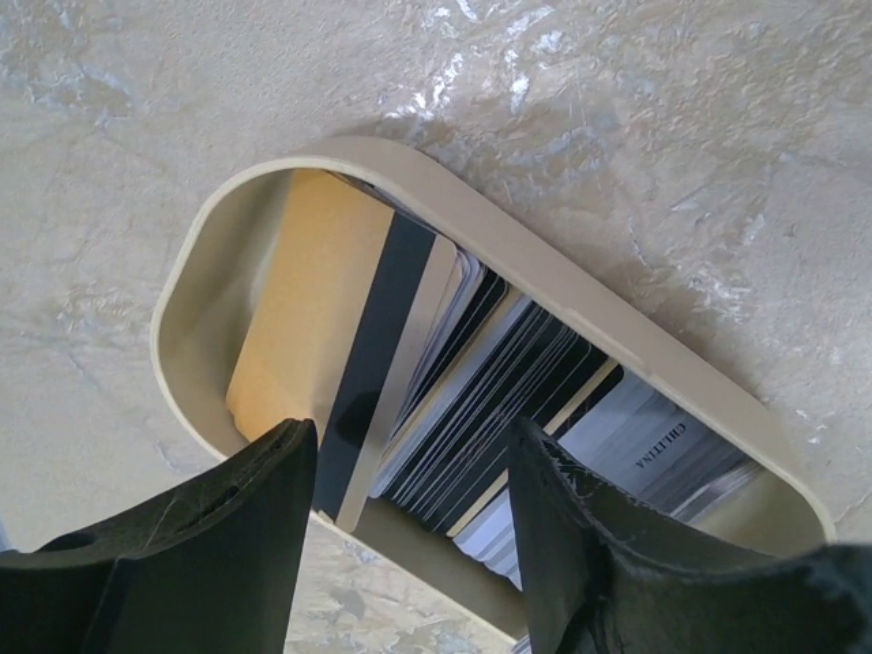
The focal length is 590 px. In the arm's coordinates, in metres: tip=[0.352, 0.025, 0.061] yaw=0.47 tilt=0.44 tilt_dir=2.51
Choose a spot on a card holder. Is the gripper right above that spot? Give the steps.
Card holder: pixel (770, 518)
Going straight down, the gripper lands at: (418, 412)
Error right in the image ~ 0.102 m
Error up in the image ~ -0.037 m
Image right, in the arm's axes = (cos(yaw), sin(yaw)) = (cos(0.47), sin(0.47)) = (0.892, 0.453)
Image up, in the arm's axes = (-sin(yaw), cos(yaw)) = (-0.453, 0.892)
Move = error right * image right + error up * image up = 0.102 * (0.892, 0.453) + (-0.037) * (-0.453, 0.892) = (0.108, 0.013) m
New position = tip + move = (0.352, 0.025) + (0.108, 0.013) = (0.460, 0.038) m
Length of the move = sqrt(0.108**2 + 0.013**2) = 0.109 m
Lined up (within 0.02 m)? 0.109 >= 0.02, so no
